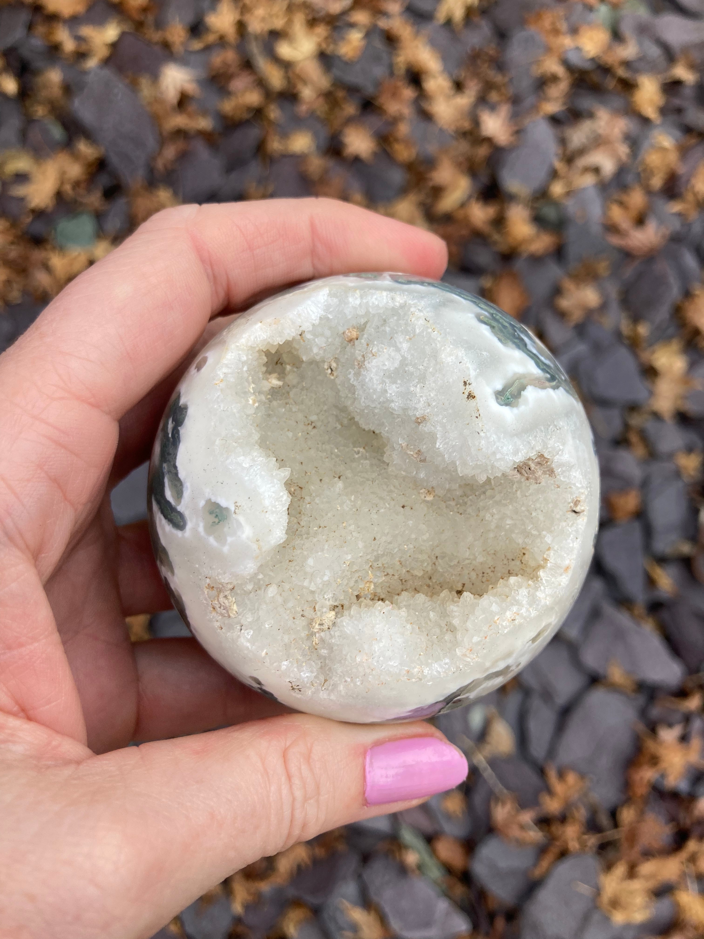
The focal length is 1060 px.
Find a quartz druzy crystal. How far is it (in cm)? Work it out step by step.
Location: (374, 496)
Edges: (157, 556), (589, 436)
Apparent size = sqrt((589 - 157)^2 + (556 - 436)^2) = 448 px
True size: about 7.2 cm
Distance = focal length * true size / apparent size = 1060 * 7.2 / 448 = 17.0 cm
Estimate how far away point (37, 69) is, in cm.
26.0
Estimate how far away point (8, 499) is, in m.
0.171
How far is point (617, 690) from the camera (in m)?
0.254
